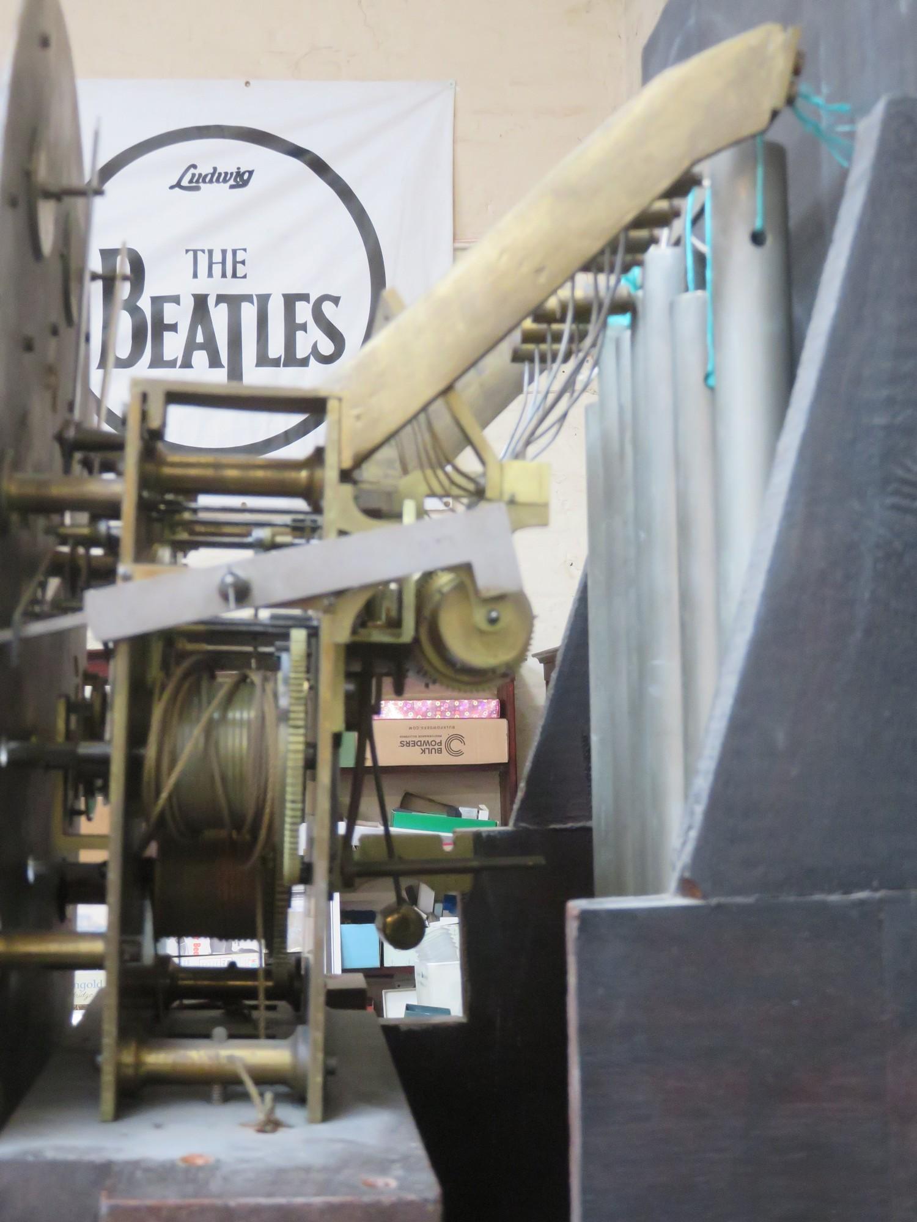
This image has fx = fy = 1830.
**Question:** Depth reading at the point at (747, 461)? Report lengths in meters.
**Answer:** 2.13

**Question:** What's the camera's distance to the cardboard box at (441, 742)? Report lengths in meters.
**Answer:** 4.37

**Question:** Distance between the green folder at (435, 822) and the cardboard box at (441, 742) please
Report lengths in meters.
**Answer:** 0.42

